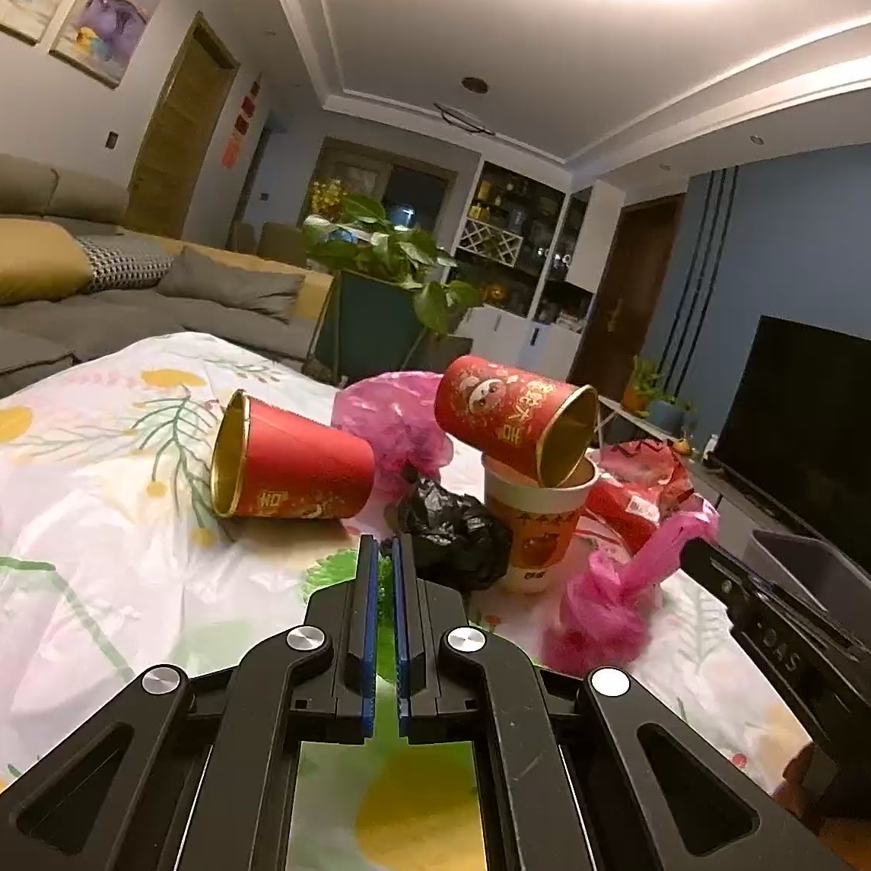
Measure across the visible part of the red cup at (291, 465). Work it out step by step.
Physical span ~ 5.7 cm
Opposite edges: (271, 517), (310, 420)
Apparent span = sqrt((310 - 271)**2 + (517 - 420)**2) = 105 px
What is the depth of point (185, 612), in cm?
17.3
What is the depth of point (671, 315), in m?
2.84
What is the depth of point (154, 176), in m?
2.36
